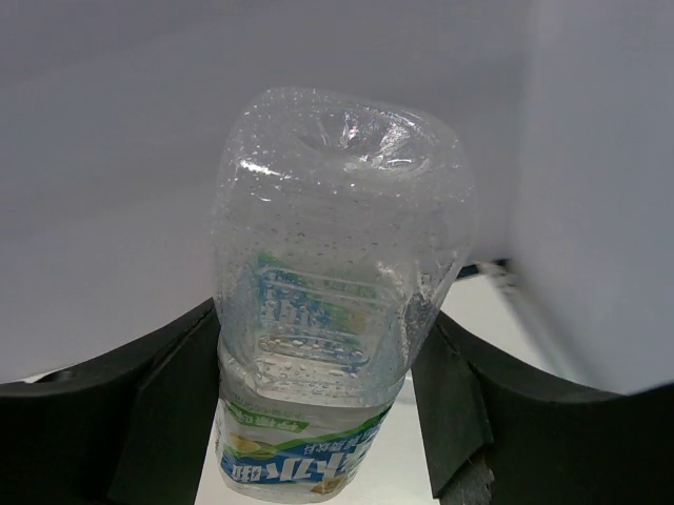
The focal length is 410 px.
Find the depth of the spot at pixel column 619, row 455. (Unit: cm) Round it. 4
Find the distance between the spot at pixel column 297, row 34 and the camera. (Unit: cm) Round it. 49
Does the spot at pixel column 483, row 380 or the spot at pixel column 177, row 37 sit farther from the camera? spot at pixel column 177, row 37
